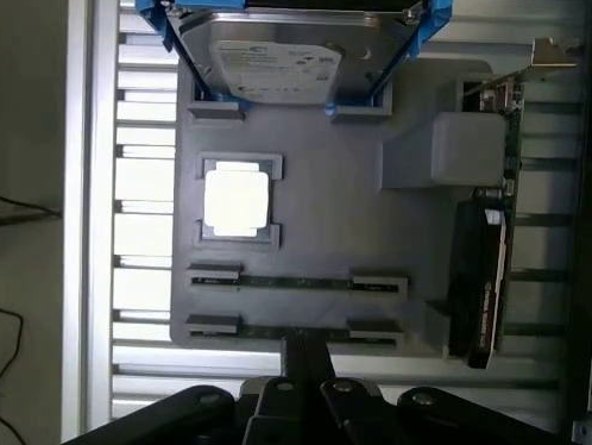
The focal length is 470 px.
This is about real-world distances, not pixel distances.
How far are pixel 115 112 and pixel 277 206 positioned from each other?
0.442 ft

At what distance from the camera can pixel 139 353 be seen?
1.107 feet

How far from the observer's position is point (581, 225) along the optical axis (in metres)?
0.324

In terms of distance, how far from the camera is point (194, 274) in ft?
0.993

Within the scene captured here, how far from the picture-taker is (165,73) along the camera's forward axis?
0.325 m

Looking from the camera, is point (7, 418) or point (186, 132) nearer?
point (186, 132)

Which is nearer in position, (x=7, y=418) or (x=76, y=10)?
(x=76, y=10)

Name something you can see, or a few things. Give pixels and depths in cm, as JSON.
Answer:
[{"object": "grey tray", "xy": [328, 201], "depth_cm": 32.3}, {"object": "twin stick", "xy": [297, 281], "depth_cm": 32.5}, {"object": "ram", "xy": [254, 334], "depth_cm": 32.3}]

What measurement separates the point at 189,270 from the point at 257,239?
49 millimetres

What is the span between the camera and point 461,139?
18.7 cm

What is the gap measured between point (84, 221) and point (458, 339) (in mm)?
263

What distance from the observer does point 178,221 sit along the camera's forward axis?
0.322m

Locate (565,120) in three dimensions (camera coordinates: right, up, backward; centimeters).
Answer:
(18.8, 7.1, -33.5)

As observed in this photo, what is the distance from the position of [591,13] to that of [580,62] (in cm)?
3.2

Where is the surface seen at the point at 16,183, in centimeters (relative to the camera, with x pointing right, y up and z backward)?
(-71.5, 9.8, -114.5)

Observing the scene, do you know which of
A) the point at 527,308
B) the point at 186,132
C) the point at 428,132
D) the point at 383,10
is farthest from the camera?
the point at 527,308

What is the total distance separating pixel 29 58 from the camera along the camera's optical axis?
3.677 ft

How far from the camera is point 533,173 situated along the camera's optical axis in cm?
33.7
